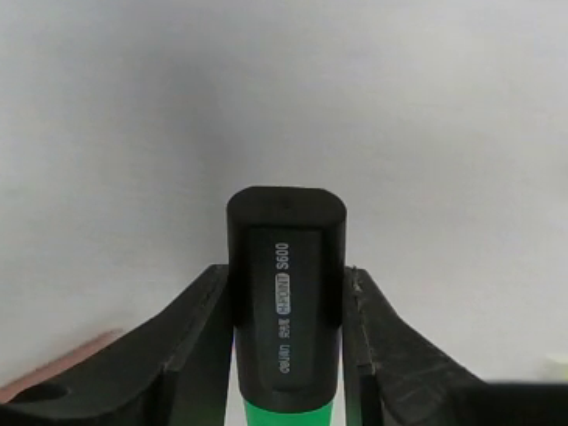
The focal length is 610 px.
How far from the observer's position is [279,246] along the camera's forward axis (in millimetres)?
124

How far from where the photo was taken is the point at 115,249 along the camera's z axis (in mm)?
253

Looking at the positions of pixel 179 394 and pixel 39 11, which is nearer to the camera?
pixel 179 394

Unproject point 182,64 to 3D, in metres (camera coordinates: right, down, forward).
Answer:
(-0.035, -0.051, 0.213)

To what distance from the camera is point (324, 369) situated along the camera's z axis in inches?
5.61

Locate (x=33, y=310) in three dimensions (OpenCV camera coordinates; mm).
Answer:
(-107, 42, 266)

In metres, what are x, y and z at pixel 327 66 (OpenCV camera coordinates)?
(0.016, -0.053, 0.219)

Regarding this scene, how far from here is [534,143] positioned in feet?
0.81

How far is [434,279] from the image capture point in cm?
28.1

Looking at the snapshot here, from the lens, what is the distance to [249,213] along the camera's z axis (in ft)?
0.41

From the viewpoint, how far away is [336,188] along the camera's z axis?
0.25 metres

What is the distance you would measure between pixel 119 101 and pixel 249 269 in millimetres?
115

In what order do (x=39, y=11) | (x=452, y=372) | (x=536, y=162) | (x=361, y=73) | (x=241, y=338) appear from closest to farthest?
(x=452, y=372) → (x=241, y=338) → (x=39, y=11) → (x=361, y=73) → (x=536, y=162)

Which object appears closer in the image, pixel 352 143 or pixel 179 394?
pixel 179 394

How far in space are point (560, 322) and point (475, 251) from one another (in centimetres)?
7.6

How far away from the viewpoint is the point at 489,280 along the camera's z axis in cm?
28.6

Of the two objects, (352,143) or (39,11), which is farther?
(352,143)

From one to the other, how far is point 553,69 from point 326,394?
6.21 inches

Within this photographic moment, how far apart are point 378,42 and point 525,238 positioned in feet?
0.39

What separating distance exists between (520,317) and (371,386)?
0.25 metres

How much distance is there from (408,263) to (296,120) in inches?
3.51

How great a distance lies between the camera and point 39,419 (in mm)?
45

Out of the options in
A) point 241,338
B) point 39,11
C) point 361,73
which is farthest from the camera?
point 361,73
